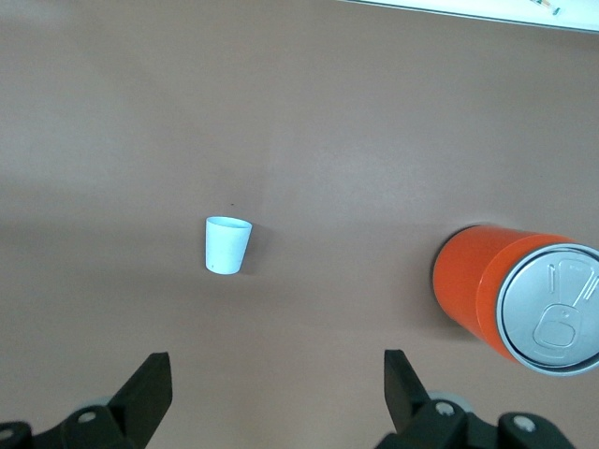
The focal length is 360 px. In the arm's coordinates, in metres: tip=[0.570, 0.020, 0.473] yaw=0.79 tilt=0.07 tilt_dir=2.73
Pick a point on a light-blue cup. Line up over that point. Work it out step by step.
Light-blue cup: at (227, 234)
Going straight down, the gripper lands at: (300, 246)
Gap right in the picture ~ -0.113 m
Gap up in the picture ~ 0.029 m
Picture right, in the arm's axes = (cos(yaw), sin(yaw)) = (cos(0.79), sin(0.79)) = (0.704, 0.710)
Picture up, in the arm's axes = (-sin(yaw), cos(yaw)) = (-0.710, 0.704)
Move = gap right * picture right + gap up * picture up = -0.113 * (0.704, 0.710) + 0.029 * (-0.710, 0.704) = (-0.100, -0.060) m
Target = tip + move = (0.570, 0.020) + (-0.100, -0.060) = (0.470, -0.040) m
Distance to move = sqrt((-0.100)**2 + (-0.060)**2) = 0.117 m
Lined up already (within 0.02 m)? 0.117 >= 0.02, so no
